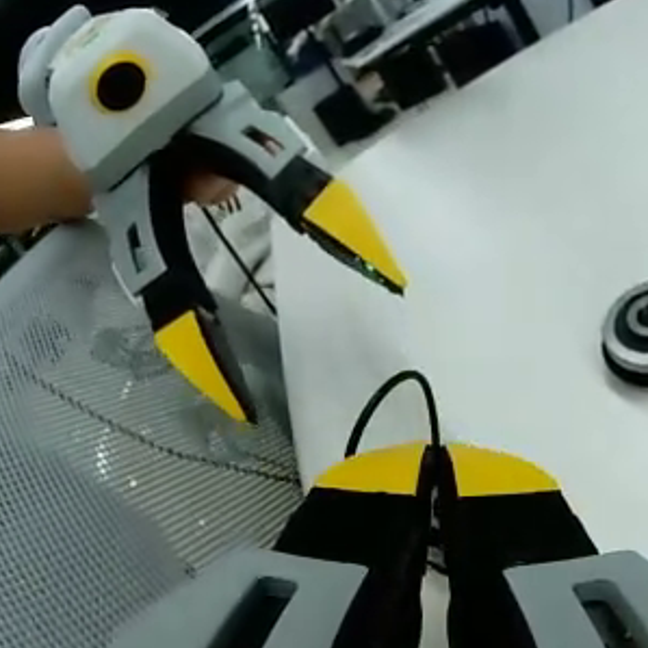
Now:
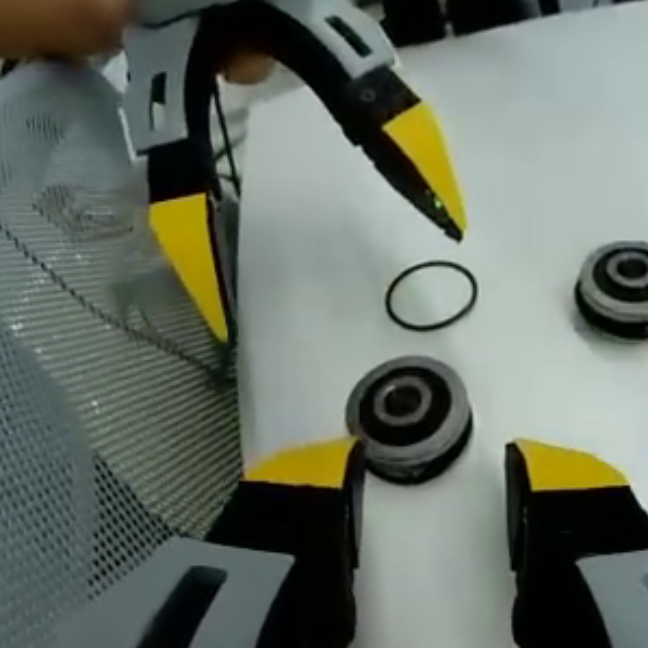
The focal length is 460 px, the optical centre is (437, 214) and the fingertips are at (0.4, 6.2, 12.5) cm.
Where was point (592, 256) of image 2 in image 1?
[612, 310]
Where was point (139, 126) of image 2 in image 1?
[128, 272]
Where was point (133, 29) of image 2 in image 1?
[99, 195]
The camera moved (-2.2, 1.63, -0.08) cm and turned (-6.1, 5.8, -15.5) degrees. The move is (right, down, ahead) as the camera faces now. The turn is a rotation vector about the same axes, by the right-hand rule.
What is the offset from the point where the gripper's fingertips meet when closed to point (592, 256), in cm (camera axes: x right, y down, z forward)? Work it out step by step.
Same point in image 1: (612, 310)
Lens distortion: large, but it has little effect on this depth
With the camera's turn undone = (612, 310) rotated by (6.1, -5.8, 15.5) degrees = (534, 293)
Shift in x = 534 - 592 = -58 px
Pixels from centre = 534 - 437 = 97 px
Depth = (focal length * move right - pixels from centre * move ahead) / shift = (460 * (-2.2) - 97 * (-0.08)) / (-58) = (-1012 - (-7.76)) / (-58) = -1004.24 / (-58) = 17.3 cm
Right of the camera ~ 6.1 cm
Down from the camera ~ 1.7 cm
From the fingertips = (right, down, depth) - fingertips = (6.1, 1.7, 17.3) - (0.4, 6.2, 12.5) = (5.7, -4.5, 4.8) cm
Would the fingertips close on that exact spot? no
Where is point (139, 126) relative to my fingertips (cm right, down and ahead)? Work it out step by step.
Same point in image 1: (128, 272)
Lens distortion: too large to triangulate
Depth ~ 13.3 cm
Right of the camera ~ -10.3 cm
Down from the camera ~ -3.0 cm
From the fingertips = (right, down, depth) - fingertips = (-10.3, -3.0, 13.3) - (0.4, 6.2, 12.5) = (-10.7, -9.2, 0.8) cm
Would the fingertips close on that exact spot? no
